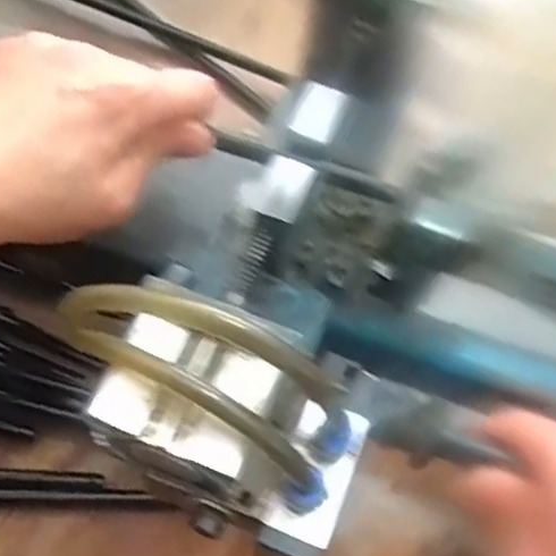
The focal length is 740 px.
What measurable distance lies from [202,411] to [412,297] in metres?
0.144

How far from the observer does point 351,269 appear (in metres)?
0.341

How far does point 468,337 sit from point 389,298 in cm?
4.1

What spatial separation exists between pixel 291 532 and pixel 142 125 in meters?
0.160

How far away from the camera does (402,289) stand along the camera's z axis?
345mm

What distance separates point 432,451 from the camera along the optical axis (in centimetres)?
28.1

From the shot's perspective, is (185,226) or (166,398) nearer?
(166,398)

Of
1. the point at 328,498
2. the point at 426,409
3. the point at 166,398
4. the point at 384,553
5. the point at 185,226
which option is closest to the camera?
the point at 166,398

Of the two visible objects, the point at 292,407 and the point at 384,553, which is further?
the point at 384,553

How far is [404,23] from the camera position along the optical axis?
36.2cm

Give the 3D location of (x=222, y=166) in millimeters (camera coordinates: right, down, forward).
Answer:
(-25, -50, 331)

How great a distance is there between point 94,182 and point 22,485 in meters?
0.171

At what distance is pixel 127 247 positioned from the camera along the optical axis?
1.068 feet

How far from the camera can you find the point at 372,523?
1.222ft

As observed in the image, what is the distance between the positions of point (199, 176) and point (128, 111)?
58 mm

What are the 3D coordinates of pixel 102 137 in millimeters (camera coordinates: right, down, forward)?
(-65, -52, 275)

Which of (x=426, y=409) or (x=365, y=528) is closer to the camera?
(x=426, y=409)

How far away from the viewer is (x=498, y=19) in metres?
0.979

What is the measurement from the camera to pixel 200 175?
32.9 centimetres

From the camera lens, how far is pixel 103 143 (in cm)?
27.6

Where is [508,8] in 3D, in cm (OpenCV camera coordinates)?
(29.7, -34.7, 97.5)

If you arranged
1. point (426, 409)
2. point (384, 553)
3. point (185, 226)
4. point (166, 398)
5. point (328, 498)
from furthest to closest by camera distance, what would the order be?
point (384, 553), point (185, 226), point (426, 409), point (328, 498), point (166, 398)

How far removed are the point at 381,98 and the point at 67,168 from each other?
0.175m
